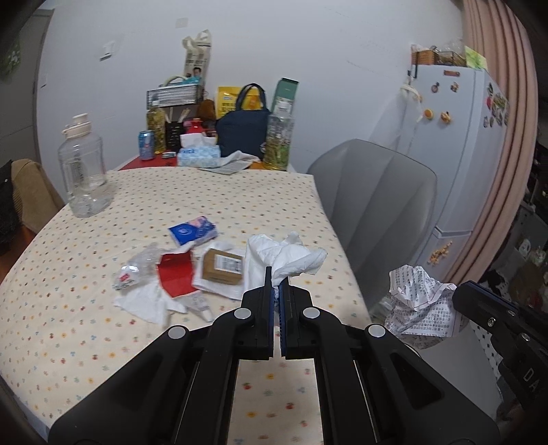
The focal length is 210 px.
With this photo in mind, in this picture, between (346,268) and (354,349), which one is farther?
(346,268)

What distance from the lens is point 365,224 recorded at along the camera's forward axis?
2.163 feet

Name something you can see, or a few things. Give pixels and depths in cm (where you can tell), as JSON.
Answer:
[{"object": "dark bag", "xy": [245, 132], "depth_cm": 69.8}, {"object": "crumpled white tissue", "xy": [287, 254], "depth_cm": 12.2}, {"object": "clear plastic wrapper", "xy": [136, 268]}, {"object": "tablecloth", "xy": [212, 198], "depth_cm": 47.8}, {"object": "blue tissue pack", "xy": [194, 230], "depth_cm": 33.2}, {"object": "large water jug", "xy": [84, 170]}]

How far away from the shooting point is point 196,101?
80.1cm

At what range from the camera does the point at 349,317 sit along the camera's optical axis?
0.24m

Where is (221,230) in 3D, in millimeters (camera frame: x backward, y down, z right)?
(-372, 21, -95)

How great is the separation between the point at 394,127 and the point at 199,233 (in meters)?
1.22

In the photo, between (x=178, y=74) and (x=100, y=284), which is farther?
(x=178, y=74)

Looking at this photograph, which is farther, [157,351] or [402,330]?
[402,330]

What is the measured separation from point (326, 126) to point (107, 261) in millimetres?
1117

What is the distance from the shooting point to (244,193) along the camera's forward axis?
0.51m

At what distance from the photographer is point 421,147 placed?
0.89 meters

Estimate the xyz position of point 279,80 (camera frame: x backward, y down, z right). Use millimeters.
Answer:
(-842, -656, 26)

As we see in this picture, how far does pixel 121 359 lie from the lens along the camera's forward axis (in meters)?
0.14

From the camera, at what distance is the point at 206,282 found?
239 mm

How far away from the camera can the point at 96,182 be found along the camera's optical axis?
0.34m

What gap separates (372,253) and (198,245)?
52.7 cm

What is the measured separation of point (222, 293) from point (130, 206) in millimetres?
330
